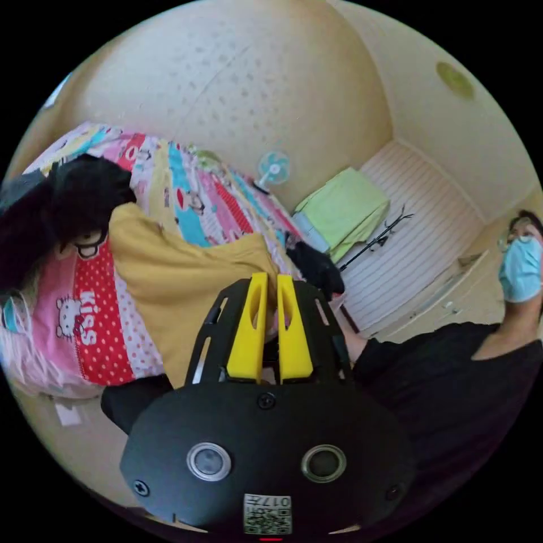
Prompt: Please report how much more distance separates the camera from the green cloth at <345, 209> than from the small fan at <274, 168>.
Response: 1.9 feet.

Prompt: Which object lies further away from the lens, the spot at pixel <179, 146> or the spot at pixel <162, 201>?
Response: the spot at pixel <179, 146>

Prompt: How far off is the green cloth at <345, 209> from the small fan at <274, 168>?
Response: Straight line: 3.8 feet.

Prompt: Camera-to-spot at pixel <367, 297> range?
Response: I'd estimate 7.2 feet.

